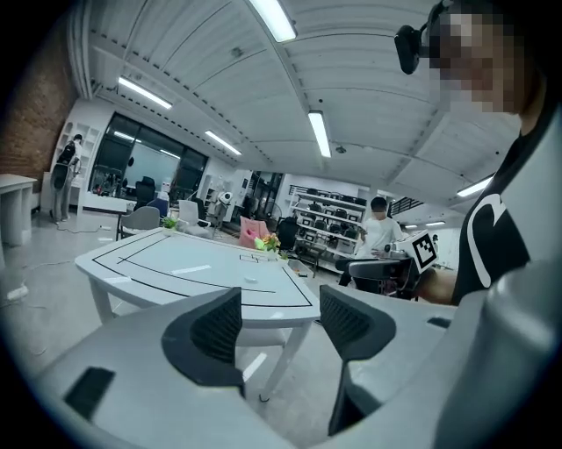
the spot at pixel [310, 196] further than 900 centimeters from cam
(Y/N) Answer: N
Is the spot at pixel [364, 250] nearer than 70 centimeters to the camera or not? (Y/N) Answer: N
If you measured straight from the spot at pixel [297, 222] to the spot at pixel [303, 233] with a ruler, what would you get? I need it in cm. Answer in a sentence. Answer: distance from the spot at pixel [297, 222] to the spot at pixel [303, 233] is roughly 36.8 centimeters
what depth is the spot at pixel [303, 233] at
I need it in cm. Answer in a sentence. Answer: The distance between the lens and the spot at pixel [303, 233] is 368.8 centimeters.
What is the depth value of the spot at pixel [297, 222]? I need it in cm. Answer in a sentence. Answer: The z-distance from the camera to the spot at pixel [297, 222] is 375.4 centimeters.
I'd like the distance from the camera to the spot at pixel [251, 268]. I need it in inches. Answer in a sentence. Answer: Relative to the camera, the spot at pixel [251, 268] sits at a depth of 22.9 inches.
